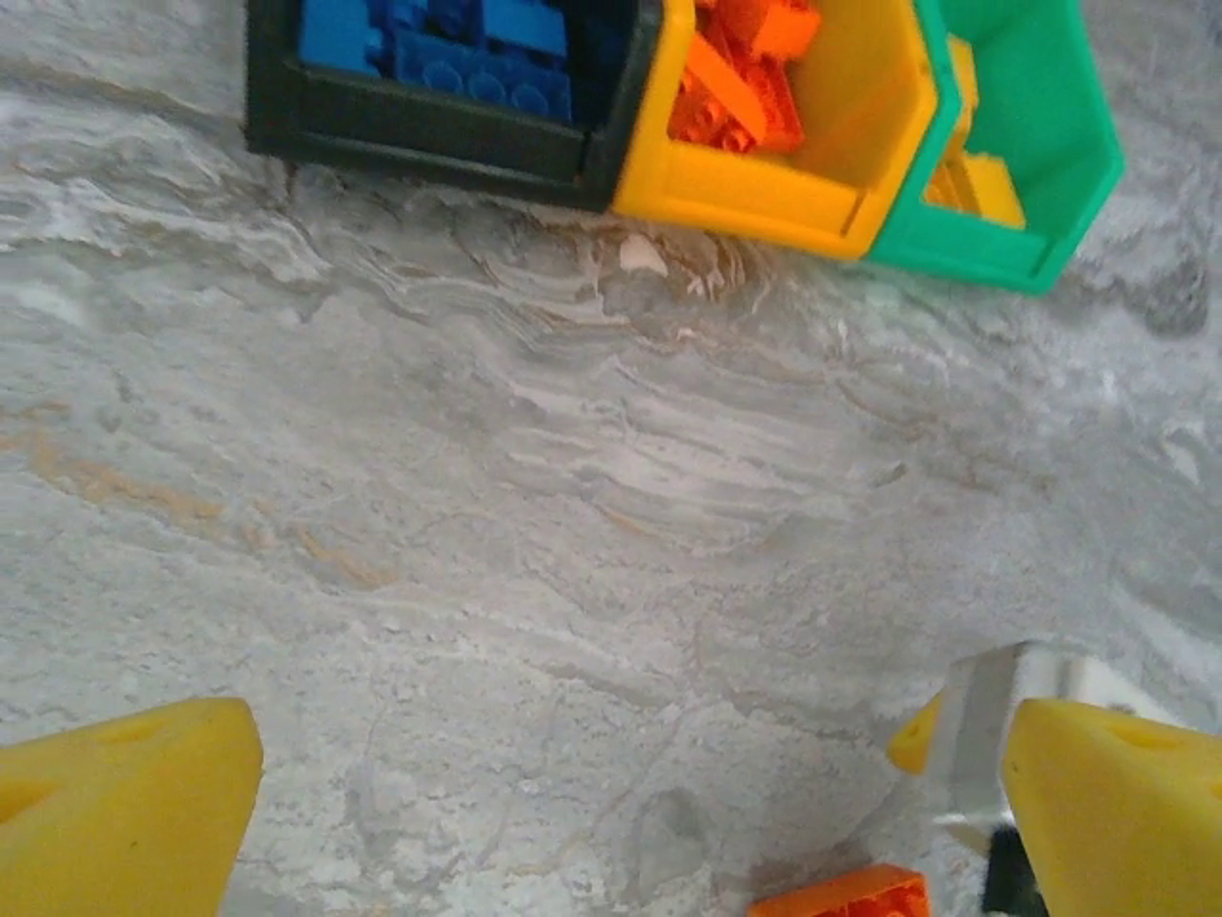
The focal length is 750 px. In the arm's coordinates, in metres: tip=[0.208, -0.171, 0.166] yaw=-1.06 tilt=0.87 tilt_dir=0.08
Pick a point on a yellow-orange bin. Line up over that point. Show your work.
Yellow-orange bin: pixel (821, 199)
Going straight down, the gripper lands at: (406, 722)
Offset right in the picture ≈ 0.137 m
Offset up in the picture ≈ 0.199 m
Picture right, in the arm's axes = (cos(yaw), sin(yaw)) = (cos(-1.06), sin(-1.06)) = (0.489, -0.872)
Picture up, in the arm's axes = (-sin(yaw), cos(yaw)) = (0.872, 0.489)
Move = offset right × picture right + offset up × picture up = 0.137 × (0.489, -0.872) + 0.199 × (0.872, 0.489) = (0.241, -0.022) m
Target = tip + move = (0.208, -0.171) + (0.241, -0.022) = (0.449, -0.193) m
Length of the move = √(0.241² + (-0.022)²) = 0.242 m
Lined up before the move (within 0.02 m)? 0.242 ≥ 0.02, so no
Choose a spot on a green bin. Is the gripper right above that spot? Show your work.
Green bin: pixel (1041, 115)
Going straight down, the gripper lands at: (406, 722)
Offset right in the picture ≈ 0.271 m
Offset up in the picture ≈ 0.284 m
Picture right, in the arm's axes = (cos(yaw), sin(yaw)) = (cos(-1.06), sin(-1.06)) = (0.489, -0.872)
Picture up, in the arm's axes = (-sin(yaw), cos(yaw)) = (0.872, 0.489)
Move = offset right × picture right + offset up × picture up = 0.271 × (0.489, -0.872) + 0.284 × (0.872, 0.489) = (0.380, -0.097) m
Target = tip + move = (0.208, -0.171) + (0.380, -0.097) = (0.588, -0.268) m
Length of the move = √(0.380² + (-0.097)²) = 0.392 m
Lined up (within 0.02 m)? 0.392 ≥ 0.02, so no
